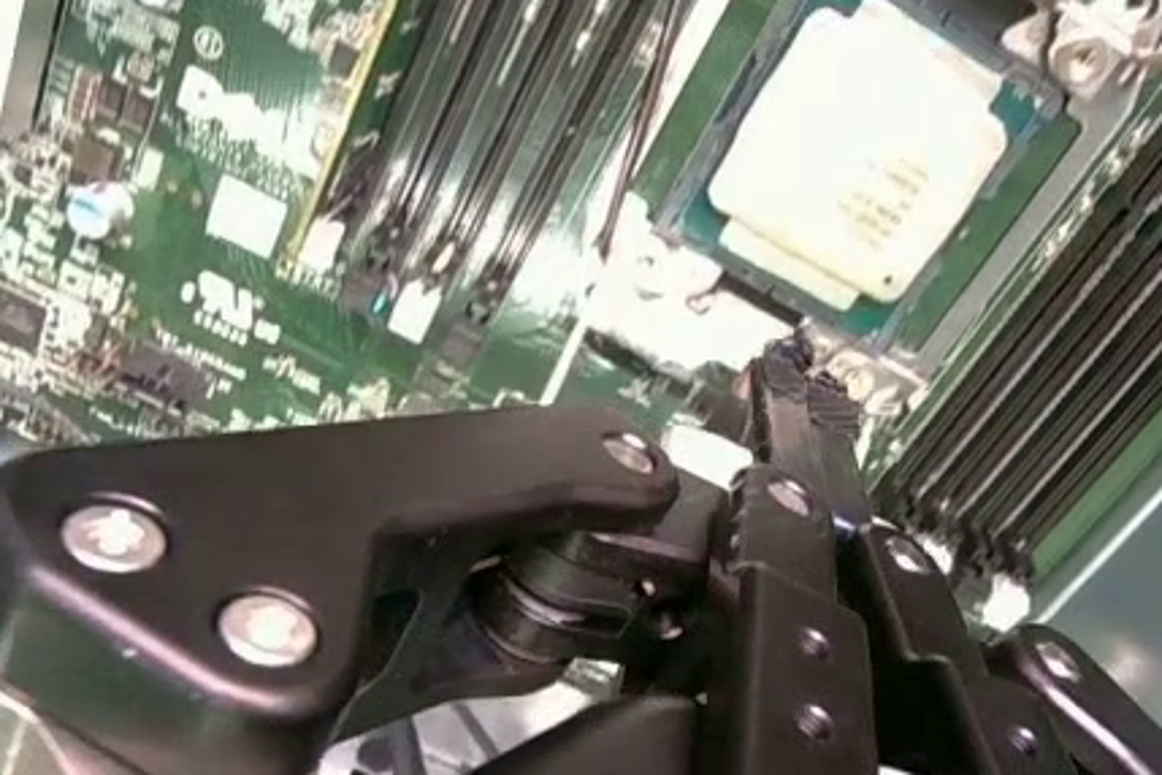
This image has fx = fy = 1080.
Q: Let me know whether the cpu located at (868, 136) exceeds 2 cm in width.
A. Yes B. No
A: A
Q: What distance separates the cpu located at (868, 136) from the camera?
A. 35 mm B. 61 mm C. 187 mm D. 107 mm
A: C
